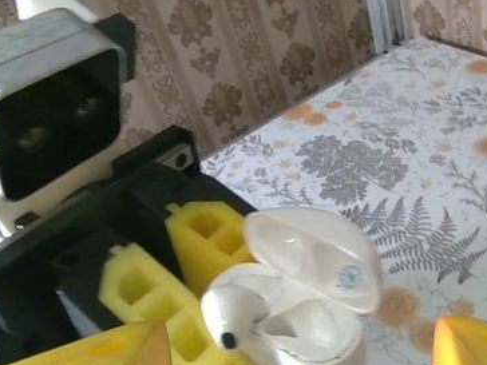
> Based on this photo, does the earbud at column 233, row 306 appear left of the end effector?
Yes
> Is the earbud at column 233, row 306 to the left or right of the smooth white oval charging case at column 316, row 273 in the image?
left
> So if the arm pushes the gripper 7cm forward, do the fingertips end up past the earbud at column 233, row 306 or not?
Yes
